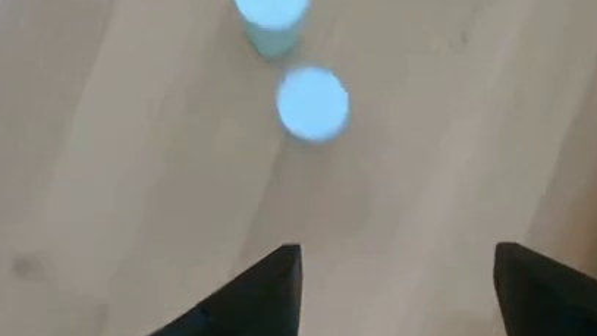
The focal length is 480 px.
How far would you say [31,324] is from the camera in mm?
238

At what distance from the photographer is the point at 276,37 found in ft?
0.635

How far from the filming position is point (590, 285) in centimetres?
7.8

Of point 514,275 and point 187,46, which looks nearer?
point 514,275

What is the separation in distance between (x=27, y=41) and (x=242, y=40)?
9.8 cm

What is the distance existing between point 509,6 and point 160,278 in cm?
22.5

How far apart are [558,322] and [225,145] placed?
7.33 inches

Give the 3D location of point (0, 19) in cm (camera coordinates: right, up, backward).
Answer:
(-13.5, 6.7, -23.6)

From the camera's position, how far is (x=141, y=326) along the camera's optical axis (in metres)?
0.239

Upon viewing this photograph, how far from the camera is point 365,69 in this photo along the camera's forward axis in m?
0.240

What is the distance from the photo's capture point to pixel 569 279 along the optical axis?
0.080 meters

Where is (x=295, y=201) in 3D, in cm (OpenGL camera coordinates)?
(-0.1, -1.7, -24.0)

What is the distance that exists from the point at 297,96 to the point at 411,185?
9.3cm

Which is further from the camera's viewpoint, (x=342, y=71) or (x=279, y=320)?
(x=342, y=71)

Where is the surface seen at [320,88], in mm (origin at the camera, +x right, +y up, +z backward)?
(9, 29, -178)

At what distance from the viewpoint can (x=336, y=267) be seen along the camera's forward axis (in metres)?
0.241

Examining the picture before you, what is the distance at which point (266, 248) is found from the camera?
240mm

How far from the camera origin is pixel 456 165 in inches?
9.51

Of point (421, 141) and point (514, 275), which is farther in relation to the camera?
point (421, 141)

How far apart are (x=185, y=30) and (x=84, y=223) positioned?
0.343 ft

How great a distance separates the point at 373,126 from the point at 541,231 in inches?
4.27
